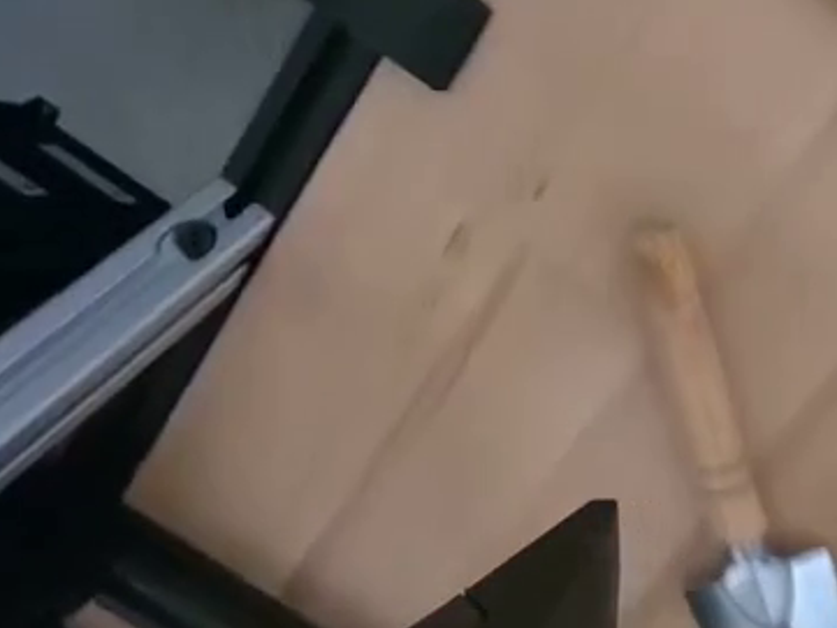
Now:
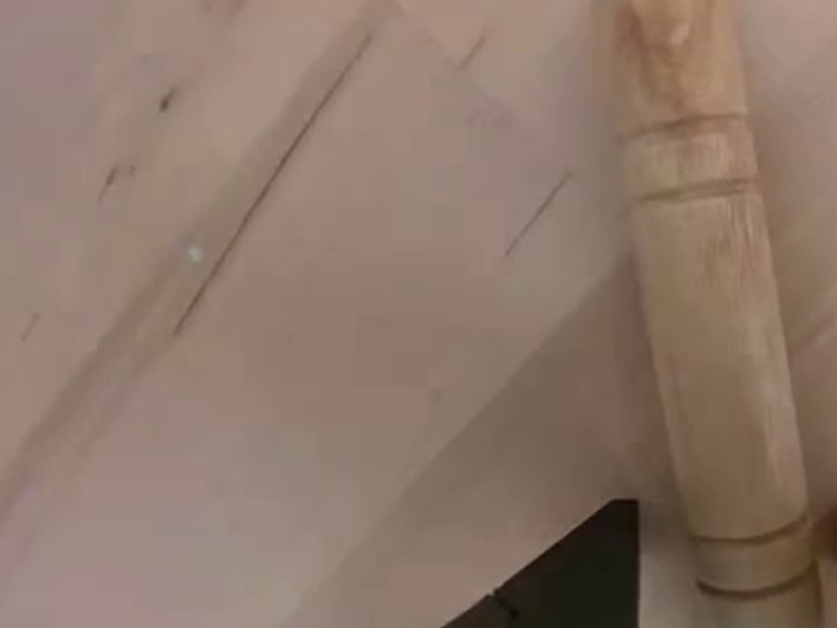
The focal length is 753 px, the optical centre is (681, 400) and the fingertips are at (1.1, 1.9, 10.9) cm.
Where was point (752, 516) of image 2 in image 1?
[721, 452]
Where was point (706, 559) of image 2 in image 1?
[703, 474]
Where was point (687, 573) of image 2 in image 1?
[696, 484]
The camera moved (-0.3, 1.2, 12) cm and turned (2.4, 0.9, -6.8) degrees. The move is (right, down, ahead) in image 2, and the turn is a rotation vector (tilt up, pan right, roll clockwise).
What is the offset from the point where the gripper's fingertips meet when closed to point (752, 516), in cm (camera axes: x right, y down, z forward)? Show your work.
In image 1: (721, 452)
Lens distortion: small
With the camera's turn undone = (721, 452) rotated by (-2.4, -0.9, 6.8) degrees = (701, 487)
Disparity in x = 701 - 752 = -51 px
Pixels from centre = 701 - 681 = 20 px
Depth = (focal length * move right - pixels from centre * move ahead) / disparity = (753 * (-0.3) - 20 * 12) / (-51) = (-225.9 - 240) / (-51) = -465.9 / (-51) = 9.1 cm
Right of the camera = (x - centre x) * depth / focal length = (752 - 681) * 9.1 / 753 = 0.9 cm
Down from the camera = (y - centre y) * depth / focal length = (516 - 400) * 9.1 / 753 = 1.4 cm
Offset = (right, down, depth) - fingertips = (0.9, 1.4, 9.1) - (1.1, 1.9, 10.9) = (-0.2, -0.5, -1.8) cm
Would the fingertips close on that exact spot? maybe
